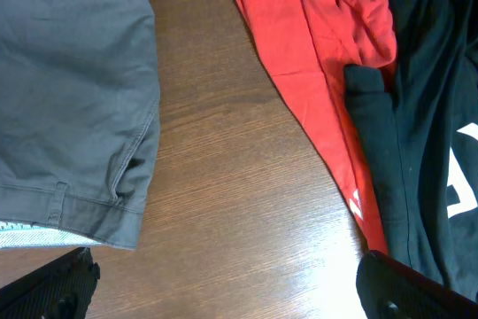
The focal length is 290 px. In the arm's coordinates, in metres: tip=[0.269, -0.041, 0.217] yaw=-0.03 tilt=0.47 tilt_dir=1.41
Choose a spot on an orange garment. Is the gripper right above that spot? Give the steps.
Orange garment: pixel (318, 35)
Spot straight below the gripper: (213, 196)
Error right in the picture ~ 0.112 m
Error up in the picture ~ 0.175 m
Picture right, in the arm's axes = (cos(yaw), sin(yaw)) = (cos(-0.03), sin(-0.03)) = (1.000, -0.030)
Picture up, in the arm's axes = (-sin(yaw), cos(yaw)) = (0.030, 1.000)
Move = error right * picture right + error up * picture up = 0.112 * (1.000, -0.030) + 0.175 * (0.030, 1.000) = (0.117, 0.172) m
New position = tip + move = (0.269, -0.041) + (0.117, 0.172) = (0.386, 0.131) m
Distance to move = sqrt(0.117**2 + 0.172**2) = 0.208 m
Lined up (within 0.02 m)? 0.208 >= 0.02, so no
